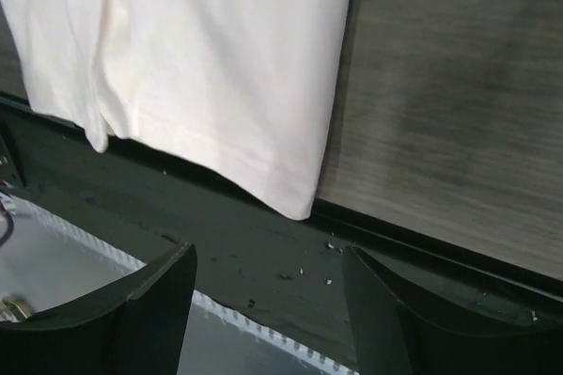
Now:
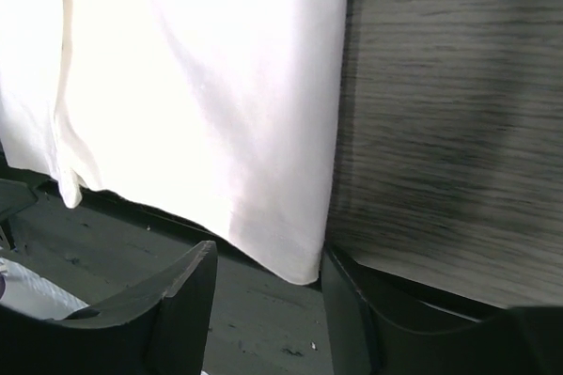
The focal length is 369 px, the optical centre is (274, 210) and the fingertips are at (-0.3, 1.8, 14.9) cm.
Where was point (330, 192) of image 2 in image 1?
[324, 149]
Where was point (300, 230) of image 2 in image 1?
[298, 178]
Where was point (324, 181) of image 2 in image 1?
[320, 141]
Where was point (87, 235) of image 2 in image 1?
[104, 177]
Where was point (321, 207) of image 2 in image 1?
[317, 160]
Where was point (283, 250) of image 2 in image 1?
[284, 193]
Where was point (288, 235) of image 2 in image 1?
[288, 181]
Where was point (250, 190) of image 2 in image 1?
[260, 145]
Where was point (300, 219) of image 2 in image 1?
[299, 169]
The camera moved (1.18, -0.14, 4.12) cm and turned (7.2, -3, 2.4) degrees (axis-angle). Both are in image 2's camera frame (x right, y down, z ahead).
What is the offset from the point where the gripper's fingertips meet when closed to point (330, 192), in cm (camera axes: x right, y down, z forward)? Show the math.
Match in image 1: (324, 149)
Lens distortion: small, but there's too little parallax to triangulate reliably
Estimated depth ~ 13.2 cm
Right of the camera = (x - centre x) * depth / focal length = (330 - 274) * 13.2 / 369 = 2.0 cm
Down from the camera = (y - centre y) * depth / focal length = (192 - 210) * 13.2 / 369 = -0.6 cm
Offset = (right, down, depth) - fingertips = (2.0, -0.6, 13.2) - (-0.3, 1.8, 14.9) = (2.3, -2.4, -1.7) cm
Is that point where the fingertips would close? no
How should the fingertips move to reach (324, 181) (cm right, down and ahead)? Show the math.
Match in image 1: (320, 141)
Lens distortion: small
Corrected for the turn = (320, 141) rotated by (-7.2, 3, -2.4) degrees = (337, 186)
Shift in x = 337 - 324 = 13 px
Pixels from centre = 337 - 274 = 63 px
Depth = (focal length * move right - pixels from centre * move ahead) / shift = (369 * 1.18 - 63 * 4.12) / 13 = (435.42 - 259.56) / 13 = 175.86 / 13 = 13.5 cm
Right of the camera = (x - centre x) * depth / focal length = (324 - 274) * 13.5 / 369 = 1.8 cm
Down from the camera = (y - centre y) * depth / focal length = (181 - 210) * 13.5 / 369 = -1.1 cm
Offset = (right, down, depth) - fingertips = (1.8, -1.1, 13.5) - (-0.3, 1.8, 14.9) = (2.1, -2.9, -1.4) cm
Is that point where the fingertips would close? no
